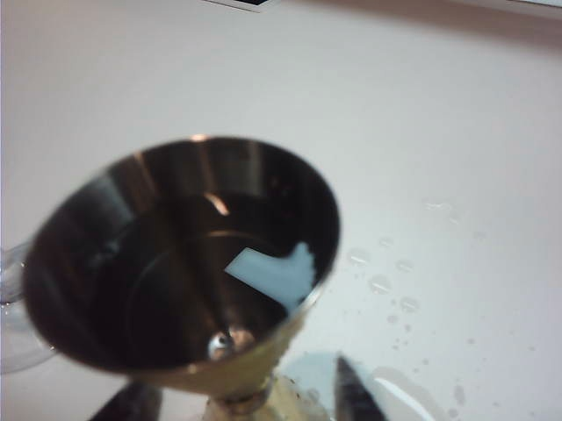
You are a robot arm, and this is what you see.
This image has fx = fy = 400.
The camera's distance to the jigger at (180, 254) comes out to 7.4 centimetres.
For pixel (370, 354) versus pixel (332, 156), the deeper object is pixel (332, 156).
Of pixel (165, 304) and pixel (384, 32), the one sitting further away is pixel (384, 32).
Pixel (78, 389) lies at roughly 16.2 centimetres from the camera.
